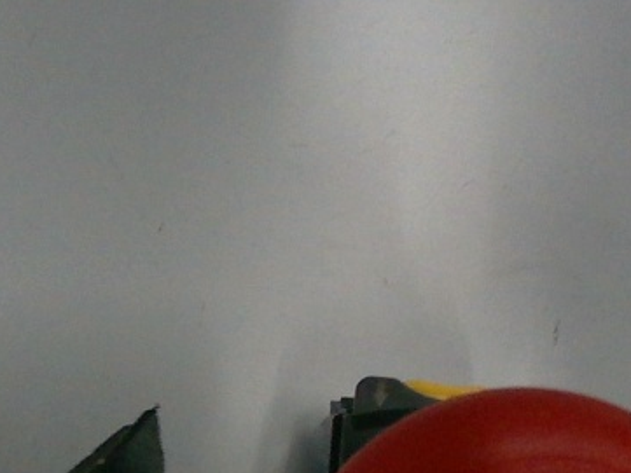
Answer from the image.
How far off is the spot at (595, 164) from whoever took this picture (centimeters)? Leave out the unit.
13
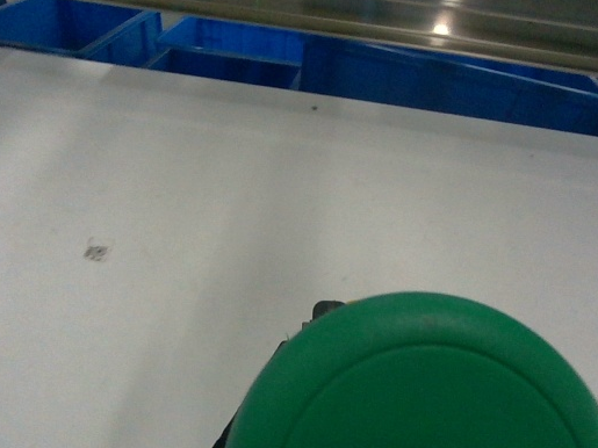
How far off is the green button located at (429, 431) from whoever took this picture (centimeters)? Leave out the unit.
6
